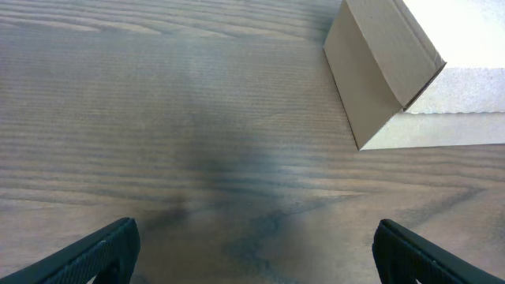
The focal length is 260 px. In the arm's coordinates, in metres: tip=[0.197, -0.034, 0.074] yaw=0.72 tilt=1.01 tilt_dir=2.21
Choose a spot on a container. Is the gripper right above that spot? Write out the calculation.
Container: pixel (379, 71)
Where the gripper would land: (235, 260)
Error right in the picture: about 0.097 m
Error up in the picture: about 0.123 m
Picture right, in the arm's axes = (cos(yaw), sin(yaw)) = (cos(0.72), sin(0.72)) = (0.752, 0.659)
Picture up, in the arm's axes = (-sin(yaw), cos(yaw)) = (-0.659, 0.752)
Move = error right * picture right + error up * picture up = 0.097 * (0.752, 0.659) + 0.123 * (-0.659, 0.752) = (-0.008, 0.156) m
Goal = tip + move = (0.197, -0.034) + (-0.008, 0.156) = (0.189, 0.122) m
Distance to move = sqrt((-0.008)^2 + 0.156^2) = 0.156 m
Lined up (within 0.02 m)? 0.156 >= 0.02, so no
